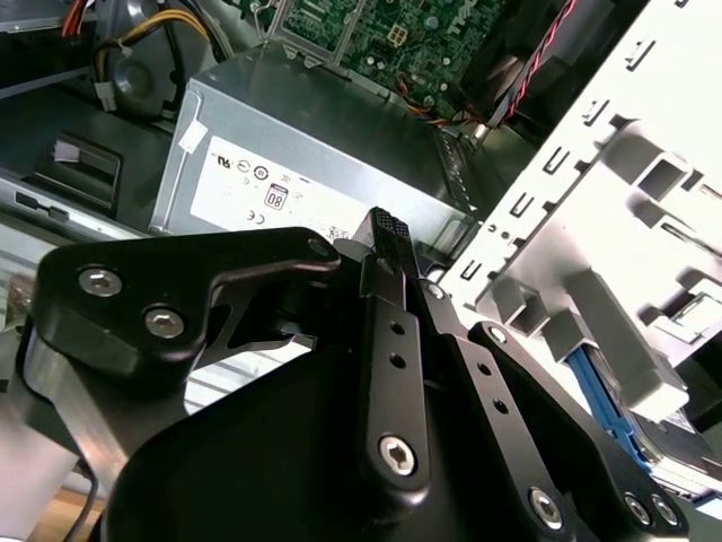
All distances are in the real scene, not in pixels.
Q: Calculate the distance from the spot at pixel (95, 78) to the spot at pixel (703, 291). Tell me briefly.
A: roughly 523mm
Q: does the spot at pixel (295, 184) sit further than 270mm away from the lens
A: no
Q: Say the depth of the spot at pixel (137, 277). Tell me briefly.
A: 76mm from the camera.
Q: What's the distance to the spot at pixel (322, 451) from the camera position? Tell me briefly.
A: Somewhere near 68mm.
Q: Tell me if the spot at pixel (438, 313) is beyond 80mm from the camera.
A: yes
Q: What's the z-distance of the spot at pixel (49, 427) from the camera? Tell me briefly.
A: Roughly 77mm.
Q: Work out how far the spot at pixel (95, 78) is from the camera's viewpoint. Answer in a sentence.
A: The camera is 315mm from the spot at pixel (95, 78).
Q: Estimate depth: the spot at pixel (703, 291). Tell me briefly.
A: Maybe 391mm.
